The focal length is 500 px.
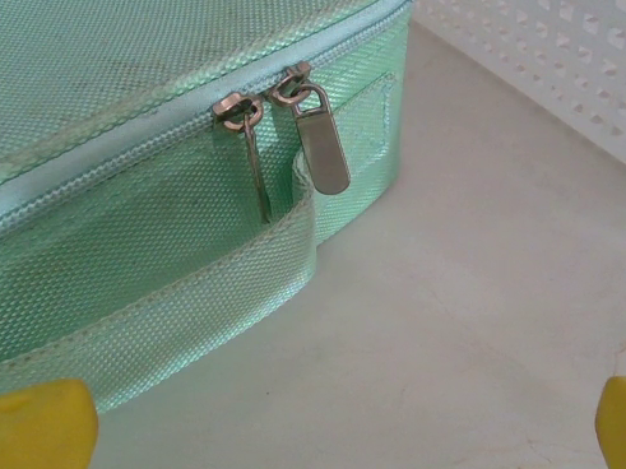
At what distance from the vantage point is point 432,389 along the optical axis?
0.153 metres

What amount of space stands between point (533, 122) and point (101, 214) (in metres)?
0.191

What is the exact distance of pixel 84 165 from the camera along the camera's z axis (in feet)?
0.328

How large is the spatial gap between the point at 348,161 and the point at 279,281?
0.046m

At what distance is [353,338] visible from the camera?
166 millimetres

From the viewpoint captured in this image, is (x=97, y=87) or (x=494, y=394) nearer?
(x=97, y=87)

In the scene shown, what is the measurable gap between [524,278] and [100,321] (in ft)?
0.447

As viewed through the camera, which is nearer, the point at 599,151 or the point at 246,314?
the point at 246,314

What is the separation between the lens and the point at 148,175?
0.108 metres

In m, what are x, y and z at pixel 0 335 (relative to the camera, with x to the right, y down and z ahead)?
(-0.065, 0.021, 0.107)

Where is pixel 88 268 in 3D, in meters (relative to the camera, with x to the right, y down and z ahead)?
(-0.049, 0.007, 0.111)

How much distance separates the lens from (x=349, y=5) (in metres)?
0.127

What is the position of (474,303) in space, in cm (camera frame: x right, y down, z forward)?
(5.5, 2.4, 17.0)

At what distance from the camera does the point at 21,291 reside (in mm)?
105

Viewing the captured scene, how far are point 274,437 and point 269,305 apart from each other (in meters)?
0.041

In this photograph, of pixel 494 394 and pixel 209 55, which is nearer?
pixel 209 55

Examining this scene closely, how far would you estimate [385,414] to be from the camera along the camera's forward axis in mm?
150

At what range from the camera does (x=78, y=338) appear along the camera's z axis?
0.113 meters

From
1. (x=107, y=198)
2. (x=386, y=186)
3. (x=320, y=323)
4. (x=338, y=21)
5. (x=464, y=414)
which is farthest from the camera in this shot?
(x=386, y=186)

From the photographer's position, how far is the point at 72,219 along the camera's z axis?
0.336 feet

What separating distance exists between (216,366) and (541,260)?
0.119 meters

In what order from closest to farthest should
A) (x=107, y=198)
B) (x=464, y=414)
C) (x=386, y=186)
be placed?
(x=107, y=198), (x=464, y=414), (x=386, y=186)

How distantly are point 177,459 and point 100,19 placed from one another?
0.408 ft
